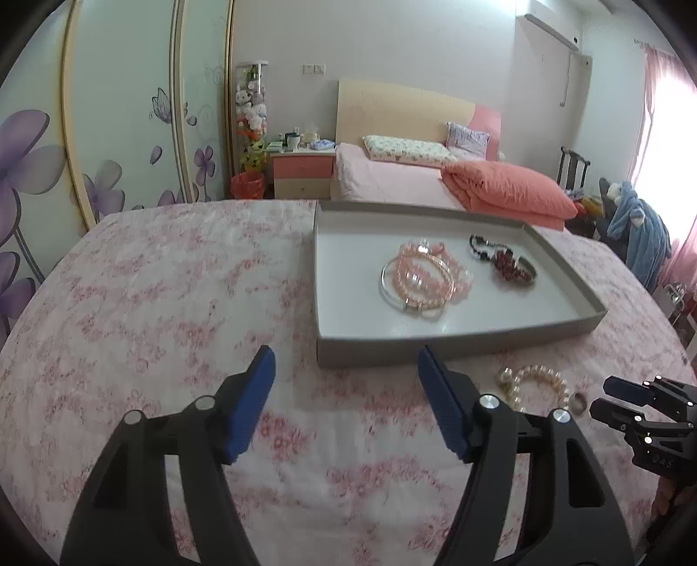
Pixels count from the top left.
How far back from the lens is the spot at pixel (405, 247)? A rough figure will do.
About 1ft.
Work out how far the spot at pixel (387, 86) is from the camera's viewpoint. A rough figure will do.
5ft.
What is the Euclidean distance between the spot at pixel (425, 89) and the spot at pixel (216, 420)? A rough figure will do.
~8ft
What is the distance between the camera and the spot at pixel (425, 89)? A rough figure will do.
6ft.
